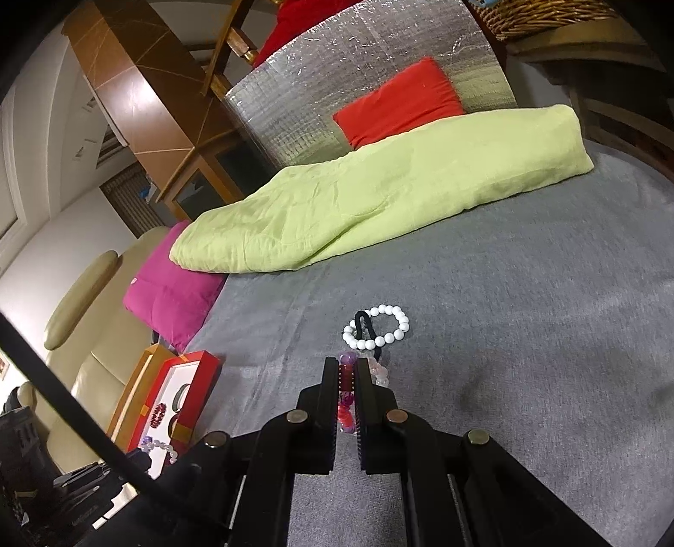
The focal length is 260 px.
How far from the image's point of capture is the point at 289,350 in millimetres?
323

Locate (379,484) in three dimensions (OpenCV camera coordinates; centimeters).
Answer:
(2.9, 14.7, 13.9)

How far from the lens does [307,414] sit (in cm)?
7.3

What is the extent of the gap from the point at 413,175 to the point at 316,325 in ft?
0.879

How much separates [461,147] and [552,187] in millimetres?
145

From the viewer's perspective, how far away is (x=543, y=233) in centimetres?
22.1

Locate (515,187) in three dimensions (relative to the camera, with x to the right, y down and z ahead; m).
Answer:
(0.237, -0.122, 0.281)

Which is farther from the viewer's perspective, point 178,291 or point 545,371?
point 178,291

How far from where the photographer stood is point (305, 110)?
85.7 cm

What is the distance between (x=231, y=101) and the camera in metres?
0.877

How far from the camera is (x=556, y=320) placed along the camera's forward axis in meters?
0.153

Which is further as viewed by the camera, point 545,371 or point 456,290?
point 456,290

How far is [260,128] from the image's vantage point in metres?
0.943

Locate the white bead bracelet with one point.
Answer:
(381, 329)

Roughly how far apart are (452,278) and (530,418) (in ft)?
0.538

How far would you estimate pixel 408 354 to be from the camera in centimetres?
21.7

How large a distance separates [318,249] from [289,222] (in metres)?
0.090

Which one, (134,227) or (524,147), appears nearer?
(524,147)
